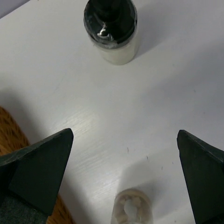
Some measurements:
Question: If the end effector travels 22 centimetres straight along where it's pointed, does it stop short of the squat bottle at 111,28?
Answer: no

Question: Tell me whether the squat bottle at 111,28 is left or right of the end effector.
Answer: left

